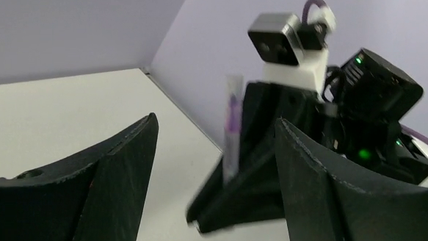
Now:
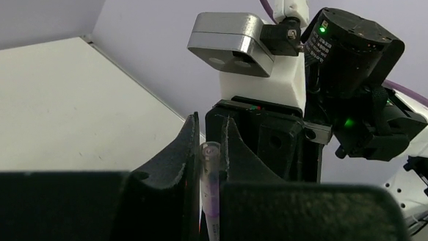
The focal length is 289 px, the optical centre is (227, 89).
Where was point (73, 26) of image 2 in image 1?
[135, 59]
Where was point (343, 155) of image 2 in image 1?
moved
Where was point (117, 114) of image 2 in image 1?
[162, 138]
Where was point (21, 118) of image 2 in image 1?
[84, 133]
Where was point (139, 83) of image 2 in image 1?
[184, 113]
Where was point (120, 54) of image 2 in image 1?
[171, 86]
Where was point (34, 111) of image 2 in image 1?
[94, 128]
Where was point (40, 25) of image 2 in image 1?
[109, 57]
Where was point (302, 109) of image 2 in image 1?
moved
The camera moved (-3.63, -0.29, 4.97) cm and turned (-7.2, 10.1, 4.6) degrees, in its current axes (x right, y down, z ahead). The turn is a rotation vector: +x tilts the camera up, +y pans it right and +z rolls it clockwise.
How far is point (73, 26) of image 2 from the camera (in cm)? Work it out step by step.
Same point in image 1: (135, 59)
Lens distortion: small
Corrected for the turn = (135, 59) rotated by (7.2, -10.1, -4.6) degrees = (68, 28)
Shift in x = 68 - 73 = -5 px, too small to triangulate
Depth by eye ≈ 77.3 cm
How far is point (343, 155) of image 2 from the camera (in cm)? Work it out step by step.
Same point in image 1: it moved, so can't triangulate
Depth by eye ≈ 27.9 cm
